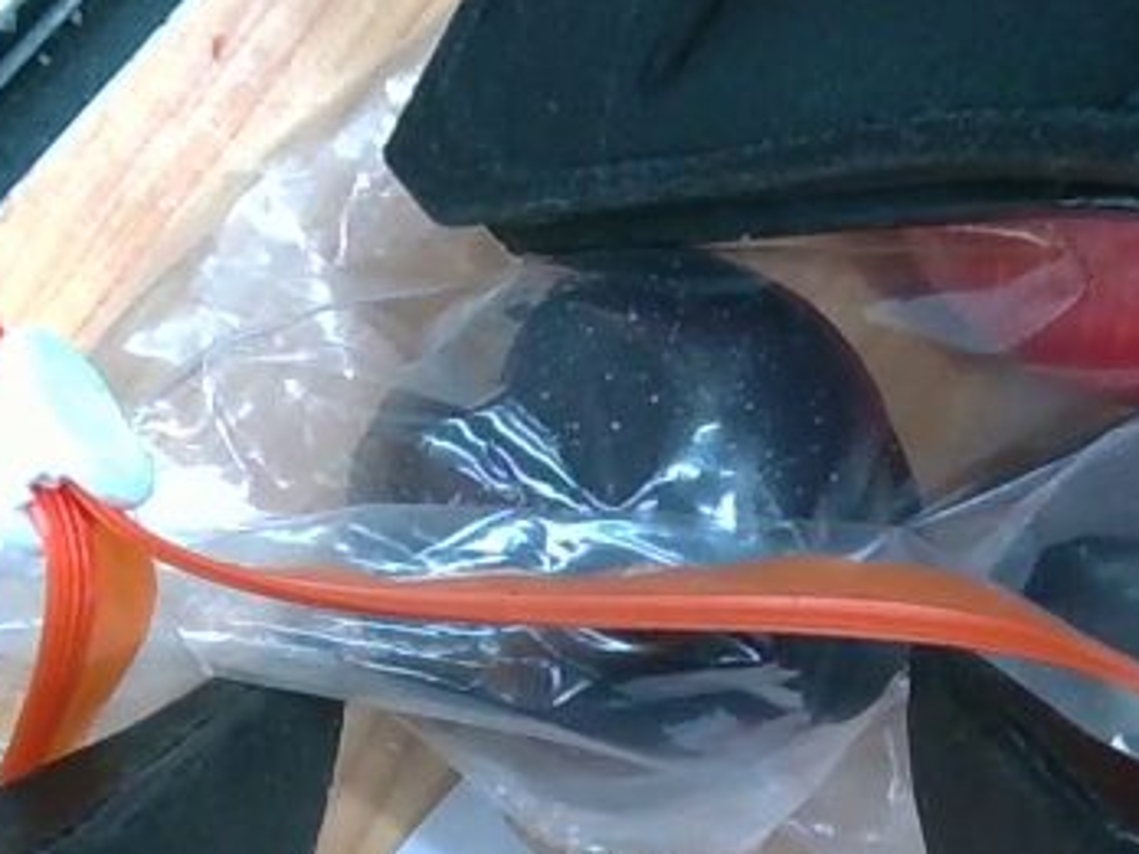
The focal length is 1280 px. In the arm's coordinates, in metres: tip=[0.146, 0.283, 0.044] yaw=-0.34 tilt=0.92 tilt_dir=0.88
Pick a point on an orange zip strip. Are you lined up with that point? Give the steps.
Orange zip strip: pixel (99, 551)
Spot straight below the gripper: (619, 668)
Gap right in the image ≈ -0.055 m
Gap up in the image ≈ 0.015 m
Image right, in the arm's axes = (cos(yaw), sin(yaw)) = (cos(-0.34), sin(-0.34)) = (0.943, -0.333)
Image up, in the arm's axes = (-sin(yaw), cos(yaw)) = (0.333, 0.943)
Move = gap right · image right + gap up · image up = -0.055 · (0.943, -0.333) + 0.015 · (0.333, 0.943) = (-0.047, 0.032) m
Goal = tip + move = (0.146, 0.283) + (-0.047, 0.032) = (0.099, 0.315) m
Distance to move = √((-0.047)² + 0.032²) = 0.057 m
Lined up (within 0.02 m)? 0.057 ≥ 0.02, so no
